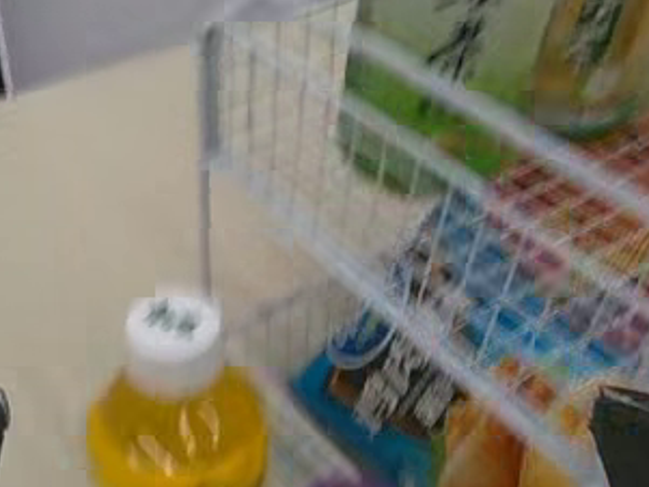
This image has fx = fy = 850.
What distance is the spot at pixel 259,304 from the camera at? Use a full sentence. -> The distance from the camera to the spot at pixel 259,304 is 44 cm.
How far off is the spot at pixel 604,100 from whoever took this picture? Use a full sentence. -> The distance between the lens and the spot at pixel 604,100 is 30 cm.
Depth order question: does the spot at pixel 619,46 come after the spot at pixel 348,337 going away from the camera? -> no
At what distance from the camera does the spot at pixel 473,382 appear? Use a full sentence. -> In this image, the depth of the spot at pixel 473,382 is roughly 24 cm.
How far is the spot at pixel 604,100 away from the spot at pixel 184,352? Use a full sentence. -> As the crow flies, the spot at pixel 604,100 to the spot at pixel 184,352 is 17 cm.
From the camera, how far is the spot at pixel 184,352? Use a full sentence. -> In camera coordinates, the spot at pixel 184,352 has a depth of 23 cm.
